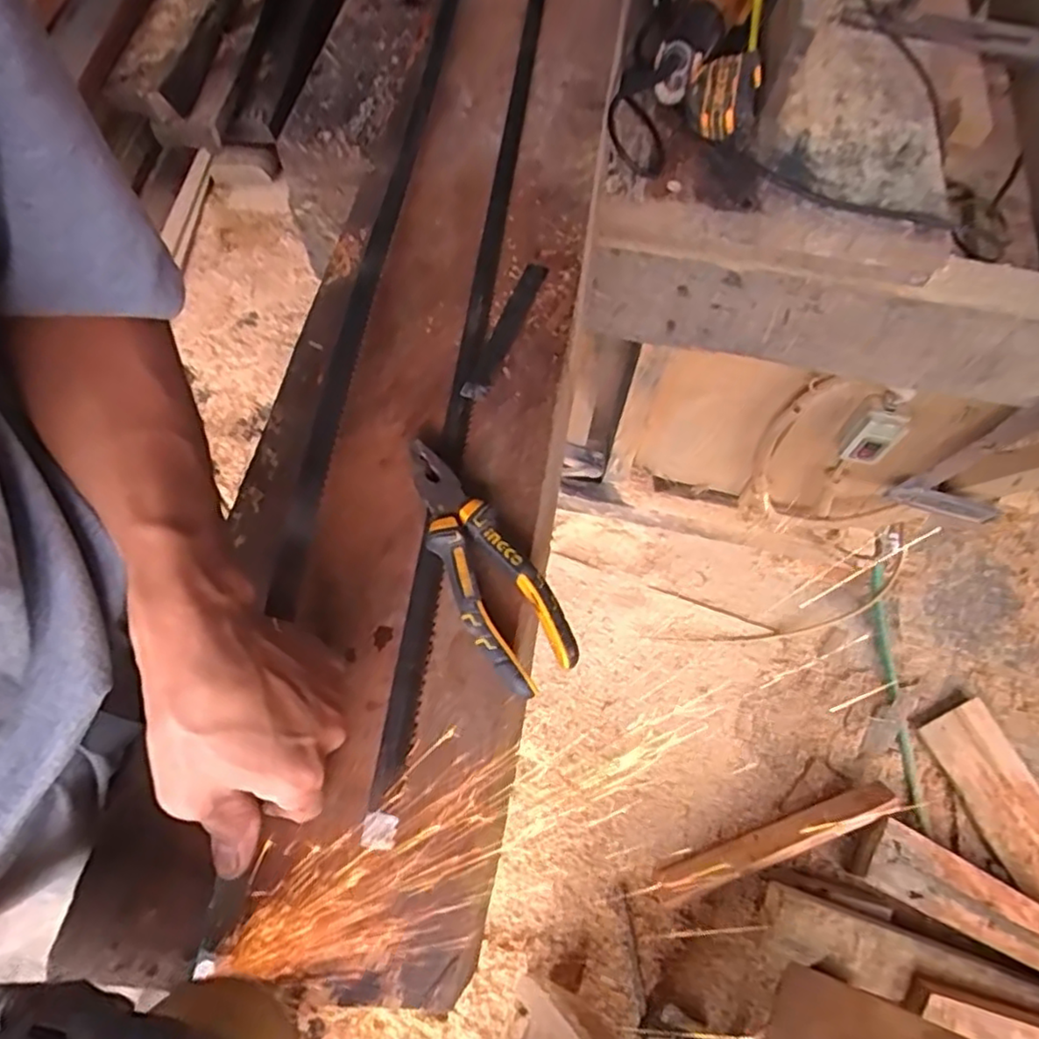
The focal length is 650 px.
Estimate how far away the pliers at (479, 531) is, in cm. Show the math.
Opposite edges: (411, 444), (571, 669)
Actual size across the line of sight ~ 17.2 cm
Size in the image = sqrt((571 - 411)**2 + (669 - 444)**2) = 276 px
Distance from the camera = focal length * actual size / size in the image = 650 * 17.2 / 276 = 40.5 cm
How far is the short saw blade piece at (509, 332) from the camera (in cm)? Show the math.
Opposite edges: (540, 265), (469, 401)
Actual size across the line of sight ~ 12.0 cm
Size in the image = sqrt((540 - 469)**2 + (401 - 265)**2) = 153 px
Distance from the camera = focal length * actual size / size in the image = 650 * 12.0 / 153 = 51.0 cm
